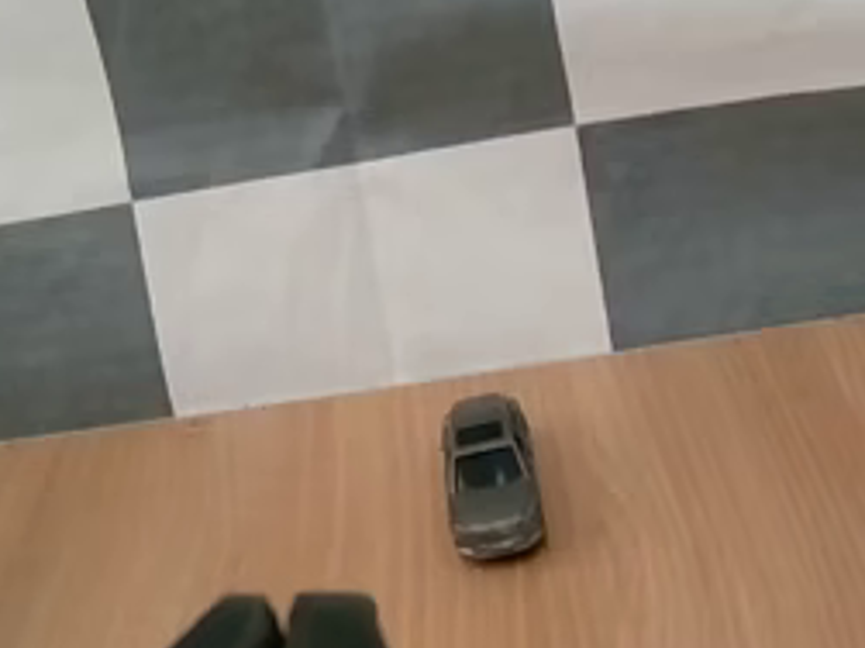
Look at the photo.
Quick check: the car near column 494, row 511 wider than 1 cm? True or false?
True.
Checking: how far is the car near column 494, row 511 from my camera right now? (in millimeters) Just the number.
367
